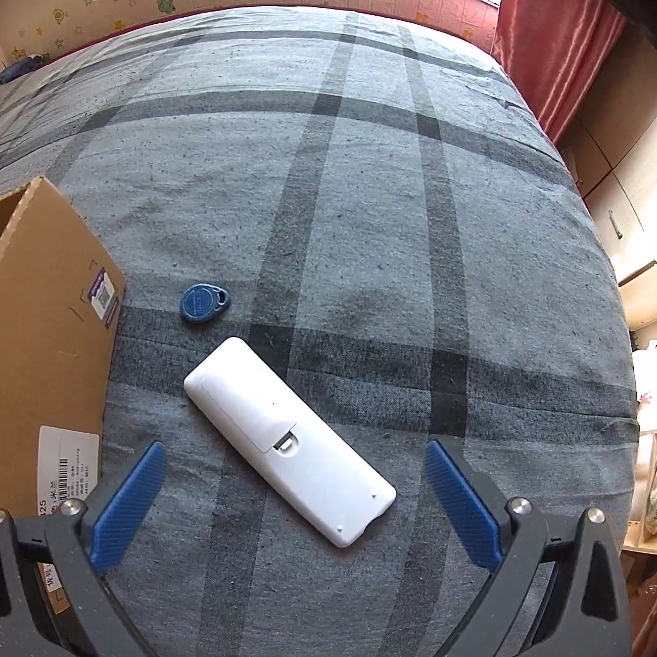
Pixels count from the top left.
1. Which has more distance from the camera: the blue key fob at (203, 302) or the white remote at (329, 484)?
blue key fob
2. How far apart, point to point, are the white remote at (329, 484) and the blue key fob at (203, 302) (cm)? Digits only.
13.4
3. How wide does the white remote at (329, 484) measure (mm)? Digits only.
45
